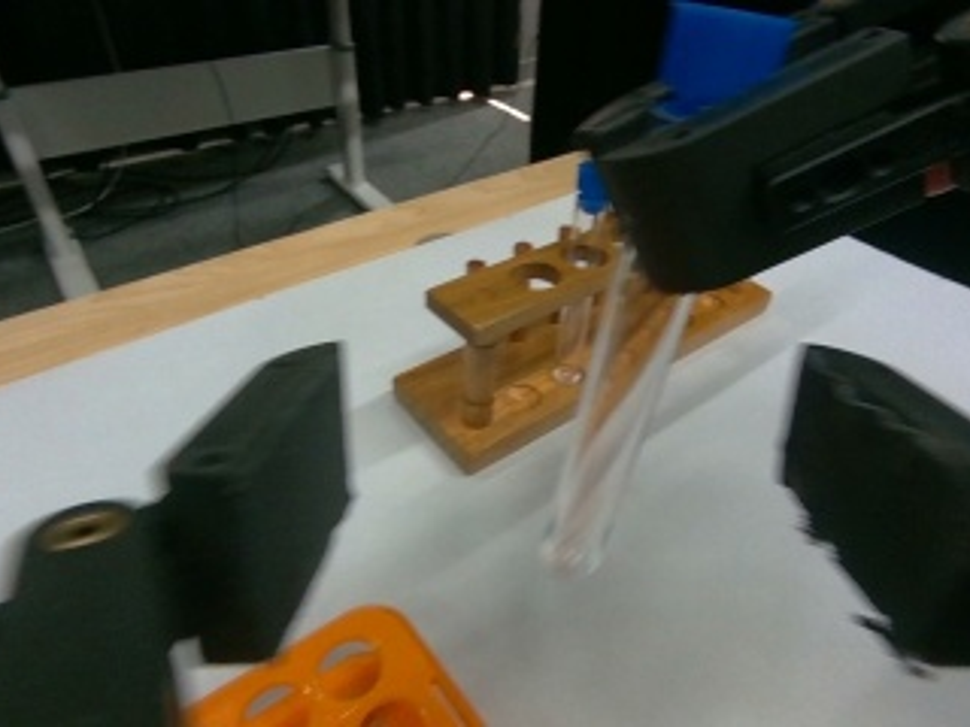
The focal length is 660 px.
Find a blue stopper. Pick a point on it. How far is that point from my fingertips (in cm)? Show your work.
Where the fingertips would meet: at (566, 402), depth ≈ 11.2 cm
Blue stopper: at (725, 43), depth ≈ 9.0 cm
Forward = object depth − fingertip depth = 9.0 − 11.2 = -2.2 cm
Right of the fingertips ≈ 2.0 cm
Down from the fingertips ≈ -5.1 cm
Total distance = √(forward² + right² + down²) = √((-2.2)² + 2.0² + (-5.1)²) = 5.9 cm
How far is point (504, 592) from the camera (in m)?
0.26
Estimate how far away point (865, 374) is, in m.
0.09
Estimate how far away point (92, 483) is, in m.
0.29
